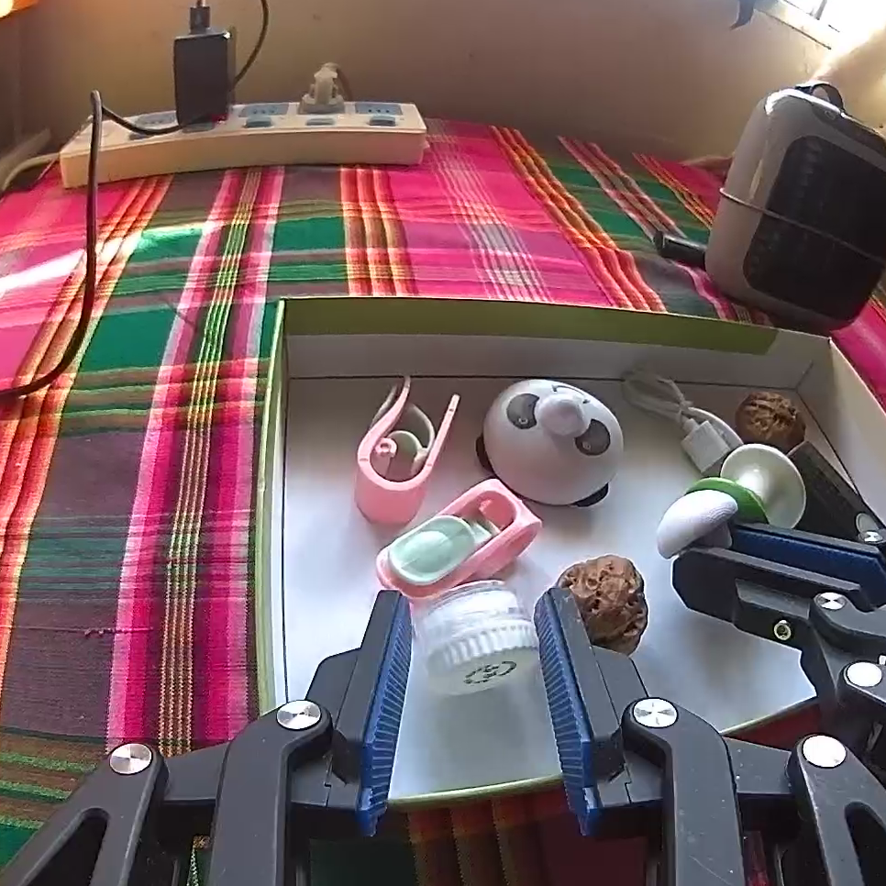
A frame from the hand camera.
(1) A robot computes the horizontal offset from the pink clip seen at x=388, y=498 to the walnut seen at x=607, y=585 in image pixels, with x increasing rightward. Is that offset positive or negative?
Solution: positive
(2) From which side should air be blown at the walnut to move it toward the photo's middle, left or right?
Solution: right
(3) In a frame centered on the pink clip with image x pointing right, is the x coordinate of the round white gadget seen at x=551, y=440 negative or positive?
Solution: positive
